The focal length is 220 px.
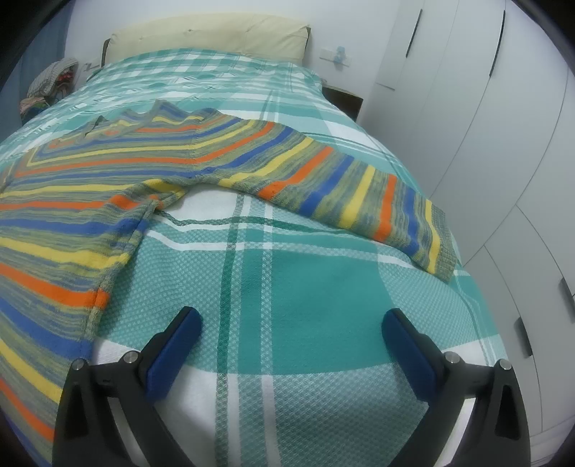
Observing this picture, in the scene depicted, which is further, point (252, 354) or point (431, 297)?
point (431, 297)

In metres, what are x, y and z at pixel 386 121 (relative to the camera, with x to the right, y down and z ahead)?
(0.685, -0.882, 1.265)

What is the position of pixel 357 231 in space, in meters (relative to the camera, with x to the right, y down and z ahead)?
(0.050, -0.012, 0.155)

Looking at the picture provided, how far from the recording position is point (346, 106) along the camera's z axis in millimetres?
1253

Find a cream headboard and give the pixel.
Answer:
(208, 36)

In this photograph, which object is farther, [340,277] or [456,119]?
[456,119]

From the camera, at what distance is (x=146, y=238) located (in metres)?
0.115

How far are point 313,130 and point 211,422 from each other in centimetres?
31.5

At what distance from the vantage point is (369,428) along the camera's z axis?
6.9 centimetres

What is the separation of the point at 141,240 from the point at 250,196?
0.083m

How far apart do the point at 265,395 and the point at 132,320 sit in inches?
2.81

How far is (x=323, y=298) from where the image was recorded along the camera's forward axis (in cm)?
11.3

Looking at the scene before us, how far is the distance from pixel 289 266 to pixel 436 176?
106.8 centimetres

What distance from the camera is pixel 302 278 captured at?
0.119 metres

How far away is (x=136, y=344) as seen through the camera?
7.6 cm

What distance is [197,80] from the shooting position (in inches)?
26.83

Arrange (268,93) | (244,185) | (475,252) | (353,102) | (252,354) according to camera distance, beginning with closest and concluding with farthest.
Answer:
1. (252,354)
2. (244,185)
3. (268,93)
4. (475,252)
5. (353,102)

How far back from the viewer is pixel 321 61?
1.255m
